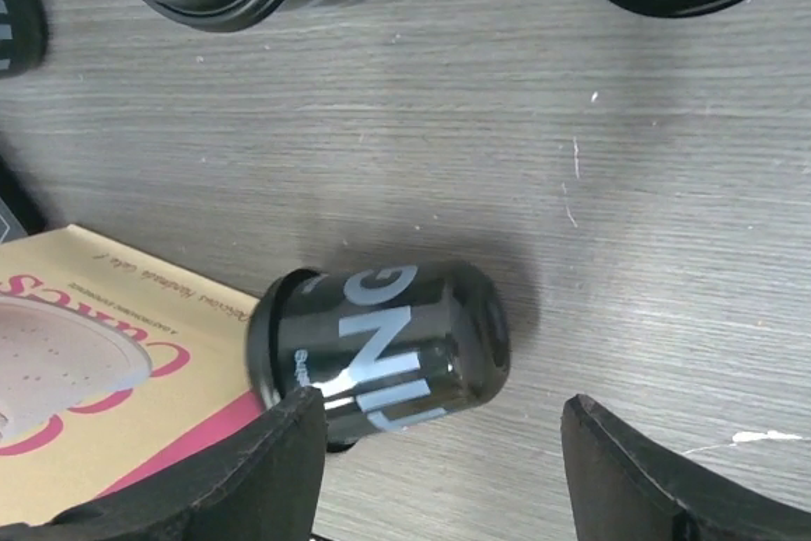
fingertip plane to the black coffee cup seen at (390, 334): 0.074 m
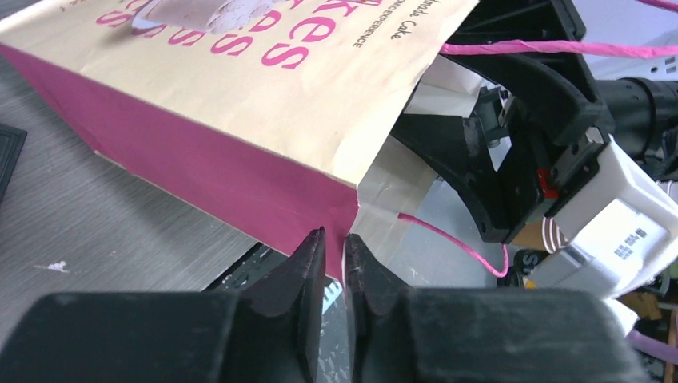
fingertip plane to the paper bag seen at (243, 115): 0.036 m
